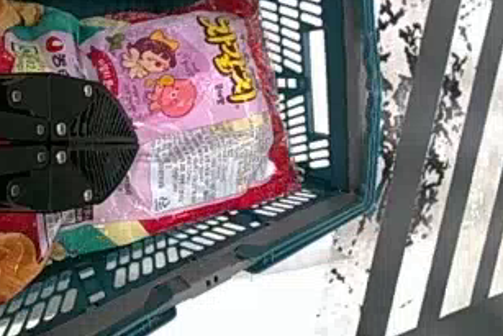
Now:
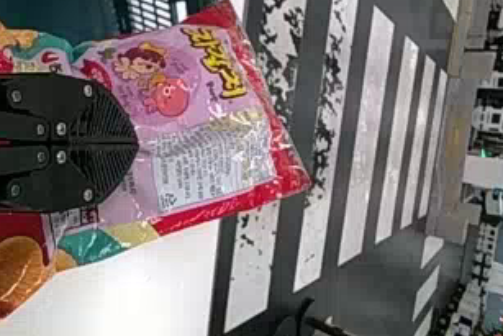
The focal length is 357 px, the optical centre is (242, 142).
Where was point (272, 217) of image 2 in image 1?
[367, 253]
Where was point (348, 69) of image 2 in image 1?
[470, 93]
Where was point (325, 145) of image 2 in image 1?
[435, 178]
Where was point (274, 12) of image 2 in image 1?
[389, 28]
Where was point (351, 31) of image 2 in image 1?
[478, 50]
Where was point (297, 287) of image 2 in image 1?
[389, 334]
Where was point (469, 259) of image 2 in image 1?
out of view
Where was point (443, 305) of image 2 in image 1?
out of view
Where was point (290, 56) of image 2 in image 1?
[403, 77]
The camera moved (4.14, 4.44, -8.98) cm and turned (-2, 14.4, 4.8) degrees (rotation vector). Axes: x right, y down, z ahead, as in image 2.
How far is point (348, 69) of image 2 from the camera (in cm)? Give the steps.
In image 1: (470, 93)
Lens distortion: small
With the camera's turn undone = (470, 93) rotated by (2, -14.4, -4.8) degrees = (355, 73)
Disparity in x = 355 - 348 = 7 px, too small to triangulate
Depth ~ 271.0 cm
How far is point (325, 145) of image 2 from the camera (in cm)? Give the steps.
In image 1: (435, 178)
Lens distortion: small
With the camera's turn undone = (435, 178) rotated by (2, -14.4, -4.8) degrees = (332, 151)
Disparity in x = 332 - 325 = 7 px, too small to triangulate
Depth ~ 259.4 cm
